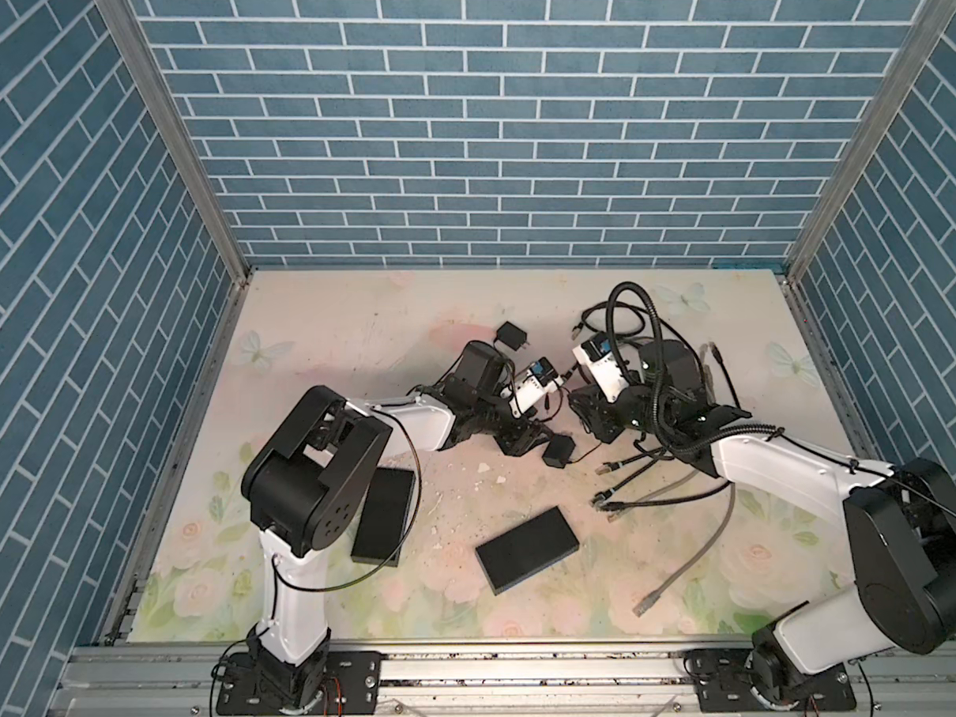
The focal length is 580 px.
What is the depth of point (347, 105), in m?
0.992
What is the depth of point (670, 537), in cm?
88.3
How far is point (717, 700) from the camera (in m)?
0.738
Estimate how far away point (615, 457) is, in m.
0.964
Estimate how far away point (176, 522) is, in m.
0.898
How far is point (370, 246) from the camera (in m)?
1.233
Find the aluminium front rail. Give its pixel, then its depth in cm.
(551, 684), 76.1 cm
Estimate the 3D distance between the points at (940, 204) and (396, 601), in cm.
99.2
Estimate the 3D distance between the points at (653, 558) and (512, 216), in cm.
67.6
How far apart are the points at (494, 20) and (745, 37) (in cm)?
39.3
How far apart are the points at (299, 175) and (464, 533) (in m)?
0.713
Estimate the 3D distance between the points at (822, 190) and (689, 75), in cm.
39.7
